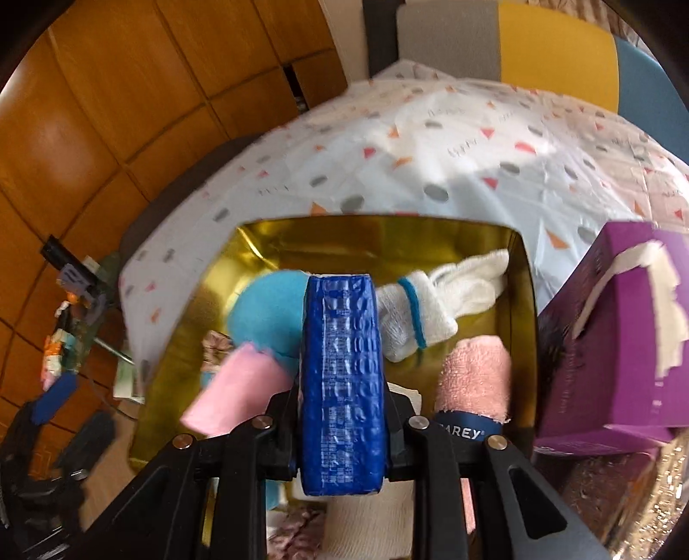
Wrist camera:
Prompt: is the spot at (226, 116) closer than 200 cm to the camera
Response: Yes

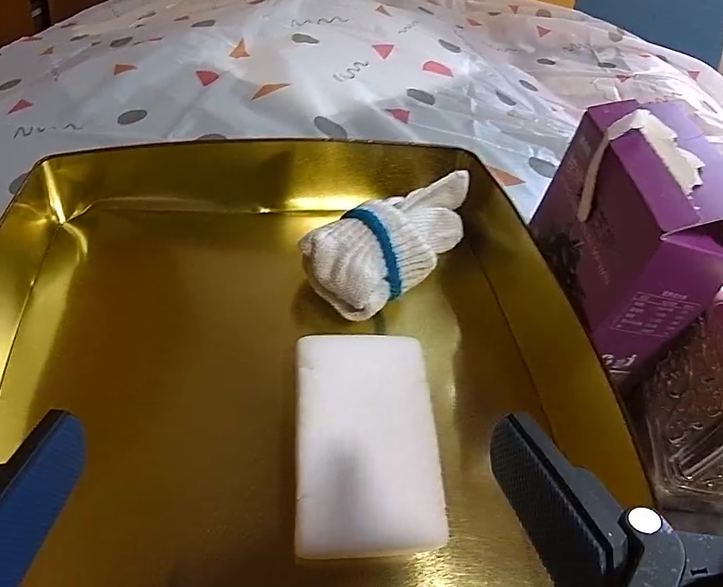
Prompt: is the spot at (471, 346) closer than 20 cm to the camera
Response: No

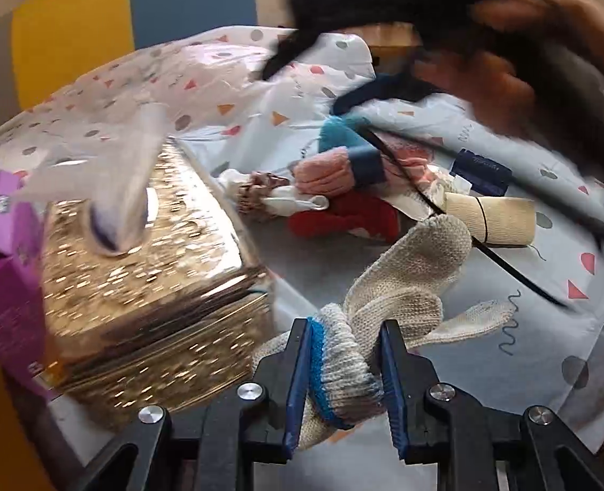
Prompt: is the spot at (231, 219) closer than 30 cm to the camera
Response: Yes

